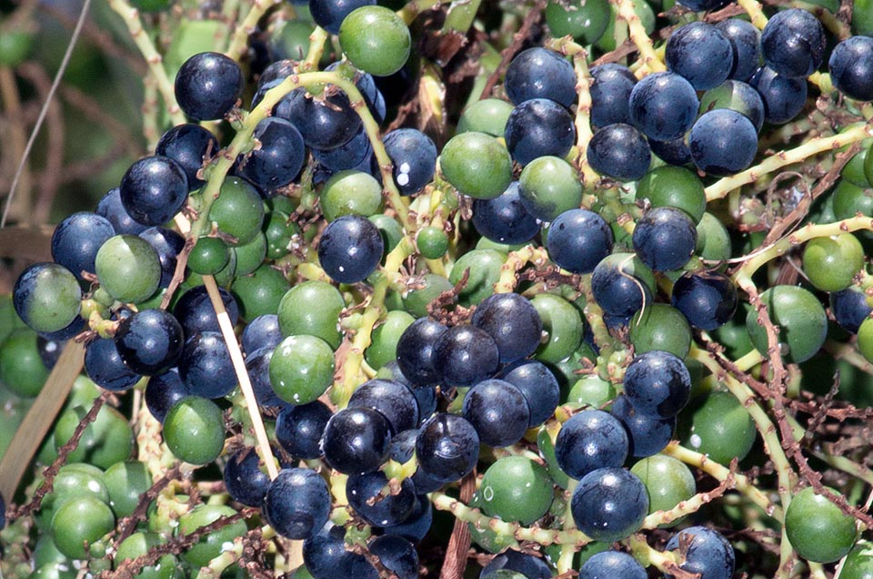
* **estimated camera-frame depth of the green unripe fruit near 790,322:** 0.23 m
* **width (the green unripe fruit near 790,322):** 0.01 m
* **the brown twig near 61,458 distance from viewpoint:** 0.23 m
